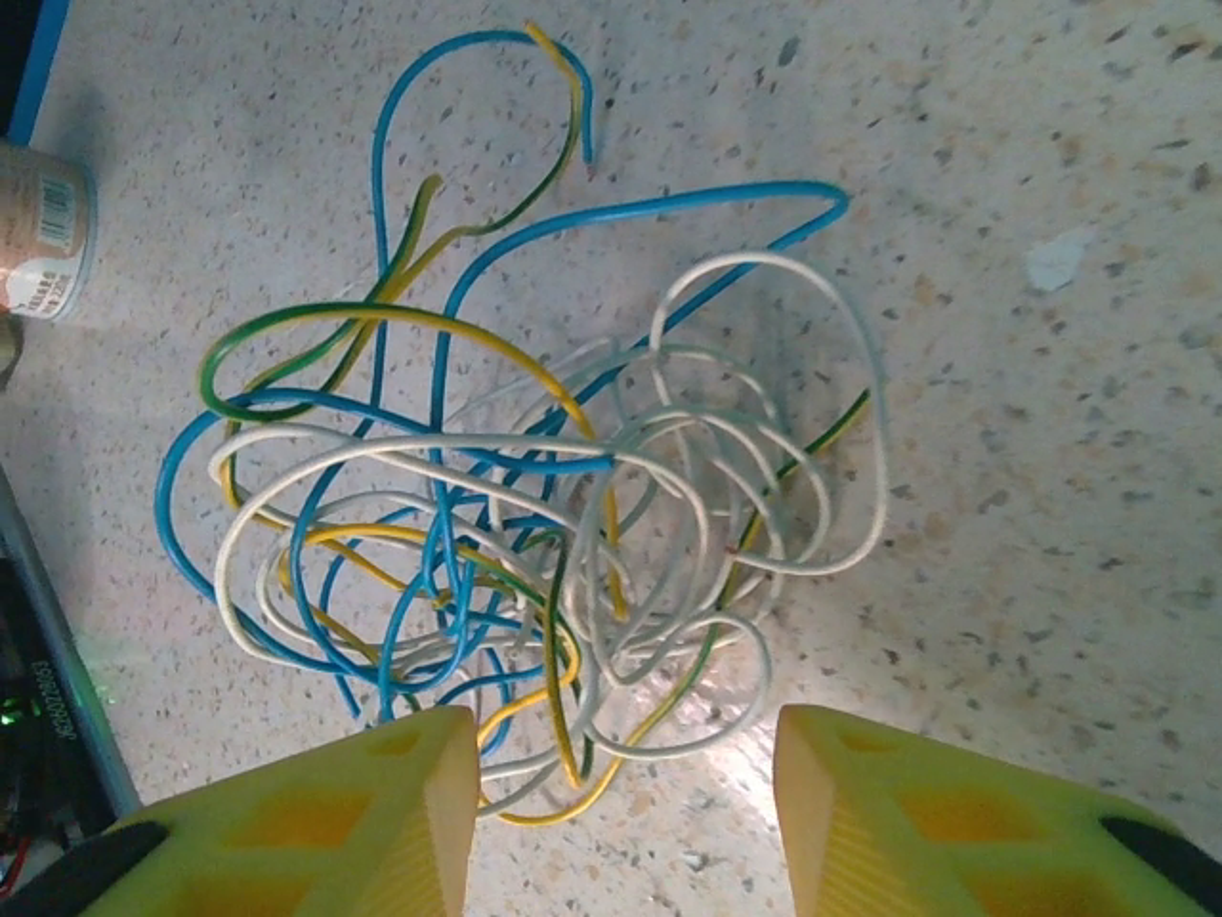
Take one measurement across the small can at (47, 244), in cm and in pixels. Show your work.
Real size ≈ 7.0 cm
Opposite edges: (47, 155), (47, 319)
Apparent size = 319 - 155 = 164 px
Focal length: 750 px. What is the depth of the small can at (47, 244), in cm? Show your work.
Depth = focal length × real size / apparent size = 750 × 7.0 / 164 = 32.0 cm
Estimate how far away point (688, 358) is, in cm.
14.7
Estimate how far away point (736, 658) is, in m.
0.14
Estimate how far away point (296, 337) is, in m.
0.23
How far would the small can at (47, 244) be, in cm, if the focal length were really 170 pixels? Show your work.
Depth = focal length × real size / apparent size = 170 × 7.0 / 164 = 7.3 cm
